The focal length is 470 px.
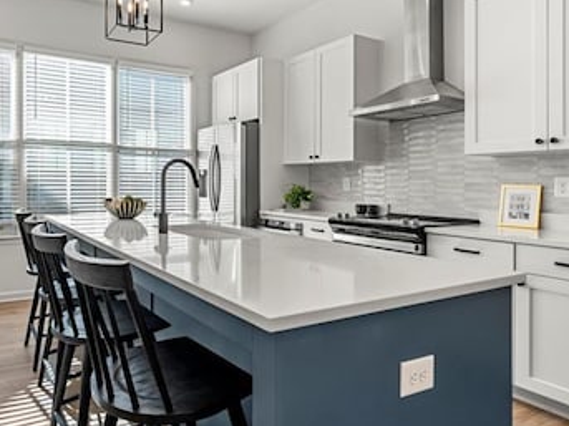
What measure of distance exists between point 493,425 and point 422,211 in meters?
2.66

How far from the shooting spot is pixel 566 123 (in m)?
2.83

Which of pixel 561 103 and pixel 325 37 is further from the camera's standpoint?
pixel 325 37

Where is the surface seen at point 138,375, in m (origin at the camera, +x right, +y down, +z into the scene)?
(-0.44, 0.49, 1.39)

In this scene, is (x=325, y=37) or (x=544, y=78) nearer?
(x=544, y=78)

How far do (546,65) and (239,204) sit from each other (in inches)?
107

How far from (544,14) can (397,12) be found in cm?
152

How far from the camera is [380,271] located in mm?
1516

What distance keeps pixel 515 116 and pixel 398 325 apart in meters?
2.26

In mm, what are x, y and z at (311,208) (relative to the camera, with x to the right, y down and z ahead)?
(235, -61, 5018)

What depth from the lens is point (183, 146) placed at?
542cm

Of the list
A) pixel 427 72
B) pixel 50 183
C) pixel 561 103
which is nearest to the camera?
pixel 561 103

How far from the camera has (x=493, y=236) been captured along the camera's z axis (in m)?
2.85

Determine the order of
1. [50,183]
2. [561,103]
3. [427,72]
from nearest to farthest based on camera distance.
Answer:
1. [561,103]
2. [427,72]
3. [50,183]

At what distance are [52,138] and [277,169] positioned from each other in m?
2.31

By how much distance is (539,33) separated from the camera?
288 centimetres

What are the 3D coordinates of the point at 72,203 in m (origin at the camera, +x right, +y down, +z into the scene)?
(-2.20, -0.10, 4.59)

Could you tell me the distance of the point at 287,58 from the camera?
5135 millimetres

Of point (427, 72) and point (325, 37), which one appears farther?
point (325, 37)

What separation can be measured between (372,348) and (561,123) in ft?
7.33

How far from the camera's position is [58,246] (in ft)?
4.71

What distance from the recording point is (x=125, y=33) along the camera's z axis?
15.7 feet

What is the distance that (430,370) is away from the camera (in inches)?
51.8
